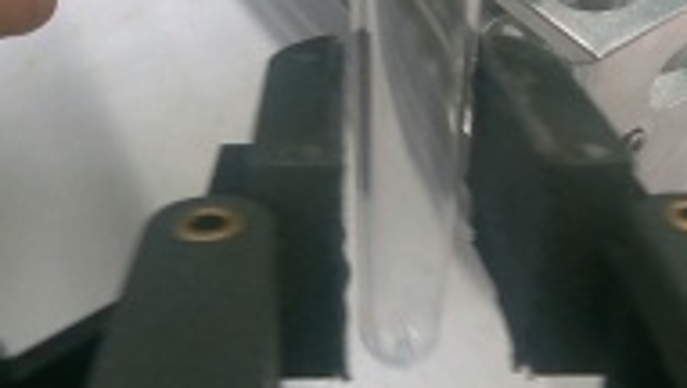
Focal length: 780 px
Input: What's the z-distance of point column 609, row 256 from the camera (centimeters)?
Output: Roughly 8 cm.
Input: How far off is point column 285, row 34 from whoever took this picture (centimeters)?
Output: About 28 cm from the camera.
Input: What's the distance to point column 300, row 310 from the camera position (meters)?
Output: 0.08 m.
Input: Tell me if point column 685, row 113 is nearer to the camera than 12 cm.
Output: nope
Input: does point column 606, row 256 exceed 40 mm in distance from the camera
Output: yep
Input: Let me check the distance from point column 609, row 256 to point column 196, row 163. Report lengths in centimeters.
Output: About 18 cm, straight-line.
